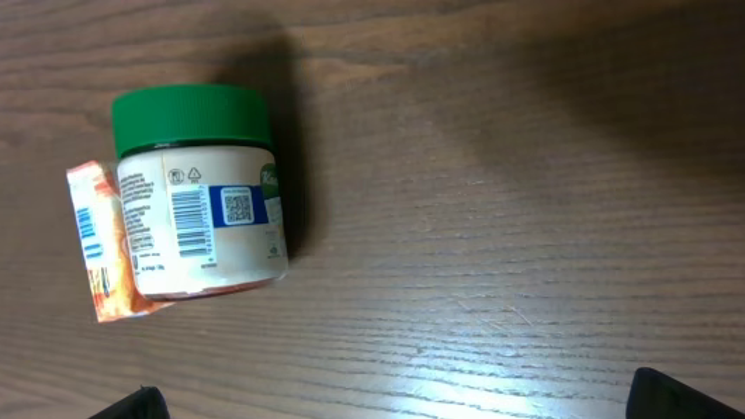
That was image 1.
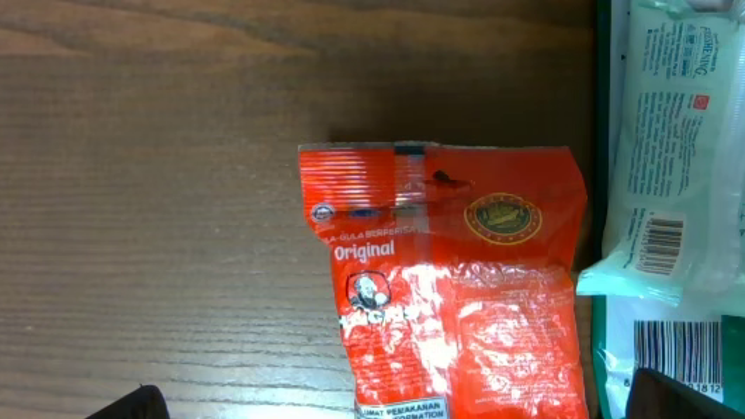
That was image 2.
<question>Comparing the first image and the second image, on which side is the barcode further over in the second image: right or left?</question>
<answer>right</answer>
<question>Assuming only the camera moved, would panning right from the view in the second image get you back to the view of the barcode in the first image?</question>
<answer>yes</answer>
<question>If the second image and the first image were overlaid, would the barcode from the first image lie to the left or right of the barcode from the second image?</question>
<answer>left</answer>
